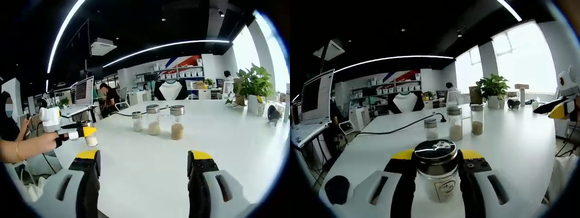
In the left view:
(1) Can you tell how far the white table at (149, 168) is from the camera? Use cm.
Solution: 21.6 centimetres from the camera.
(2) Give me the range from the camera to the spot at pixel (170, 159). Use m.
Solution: Roughly 0.238 metres.
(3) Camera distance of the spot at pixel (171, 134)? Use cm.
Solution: Roughly 34.5 centimetres from the viewpoint.
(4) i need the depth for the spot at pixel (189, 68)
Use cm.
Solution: It's about 414.5 centimetres away.
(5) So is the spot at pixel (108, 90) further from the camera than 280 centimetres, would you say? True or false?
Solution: false
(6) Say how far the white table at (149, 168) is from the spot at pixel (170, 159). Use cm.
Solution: That's roughly 6.4 centimetres.
